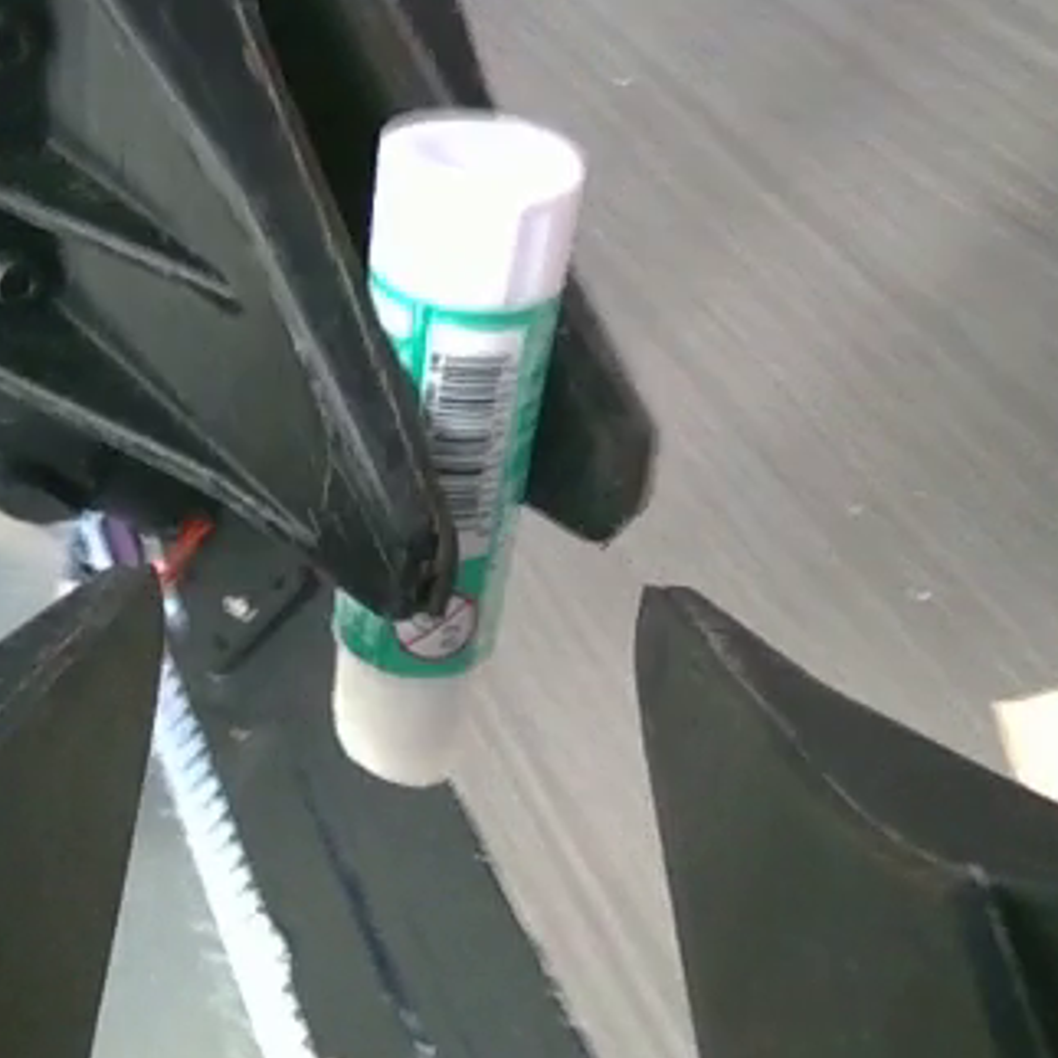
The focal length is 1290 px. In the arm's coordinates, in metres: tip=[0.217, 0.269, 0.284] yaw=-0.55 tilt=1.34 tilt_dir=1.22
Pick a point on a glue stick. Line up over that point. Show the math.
Glue stick: at (473, 224)
Spot straight below the gripper: (393, 609)
Gap right in the picture: about 0.035 m
Gap up in the picture: about 0.023 m
Picture right, in the arm's axes = (cos(yaw), sin(yaw)) = (cos(-0.55), sin(-0.55)) = (0.853, -0.523)
Picture up, in the arm's axes = (-sin(yaw), cos(yaw)) = (0.523, 0.853)
Move = gap right * picture right + gap up * picture up = 0.035 * (0.853, -0.523) + 0.023 * (0.523, 0.853) = (0.042, 0.001) m
Goal = tip + move = (0.217, 0.269) + (0.042, 0.001) = (0.259, 0.270) m
Distance to move = sqrt(0.042^2 + 0.001^2) = 0.042 m
Lined up to begin with (within 0.02 m)? 0.042 >= 0.02, so no
